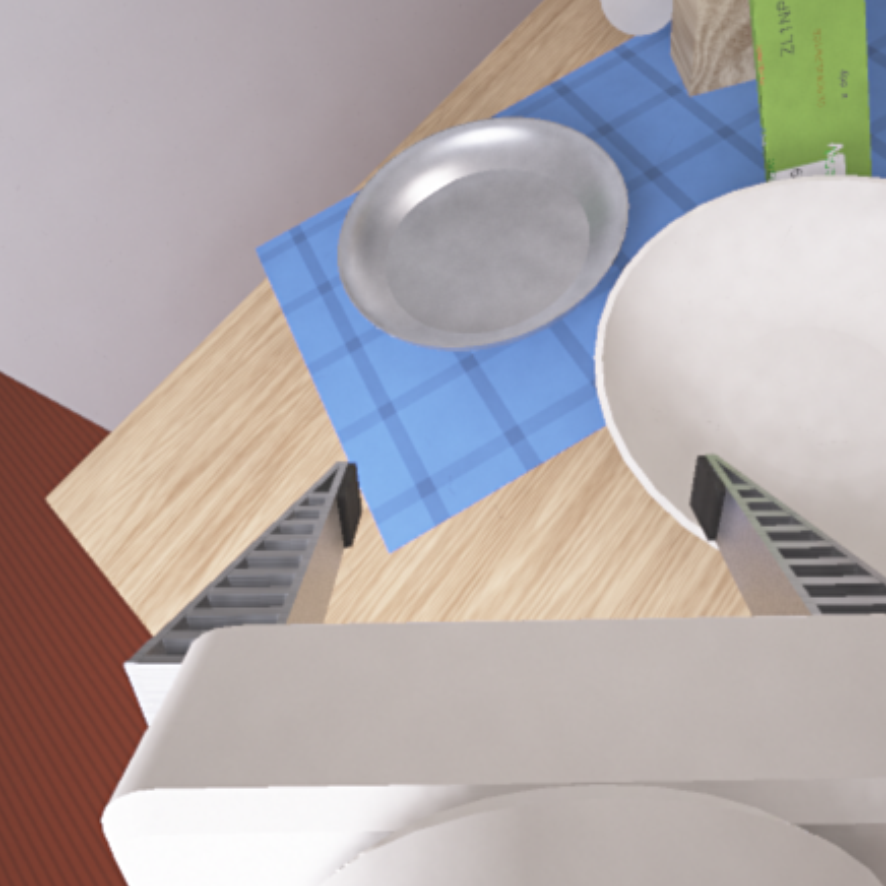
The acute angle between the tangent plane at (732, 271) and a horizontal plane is 37°.
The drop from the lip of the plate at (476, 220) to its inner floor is 2 cm.
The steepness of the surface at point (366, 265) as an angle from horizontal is 34°.
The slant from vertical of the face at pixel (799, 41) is 42°.
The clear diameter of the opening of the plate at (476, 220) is 17 cm.
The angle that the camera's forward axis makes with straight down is 28°.
